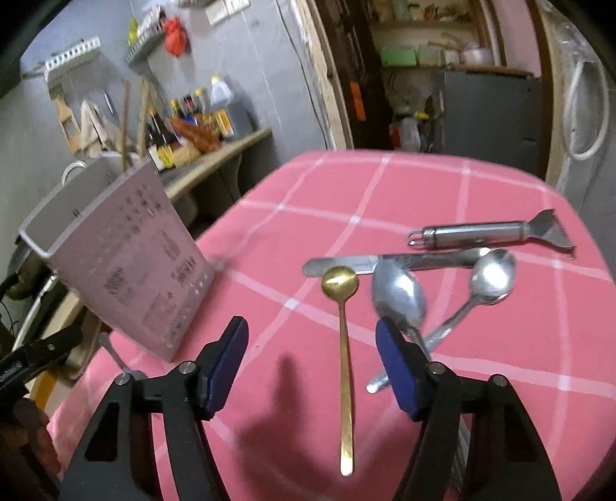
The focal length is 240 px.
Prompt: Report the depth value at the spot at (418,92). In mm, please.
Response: 1262 millimeters

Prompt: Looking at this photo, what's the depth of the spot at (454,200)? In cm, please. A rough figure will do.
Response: 19 centimeters

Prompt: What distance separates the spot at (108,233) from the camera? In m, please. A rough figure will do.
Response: 0.11 meters

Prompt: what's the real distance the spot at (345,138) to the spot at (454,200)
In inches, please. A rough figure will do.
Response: 22 inches

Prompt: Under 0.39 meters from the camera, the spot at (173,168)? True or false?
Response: false

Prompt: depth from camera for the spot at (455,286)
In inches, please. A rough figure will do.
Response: 5 inches

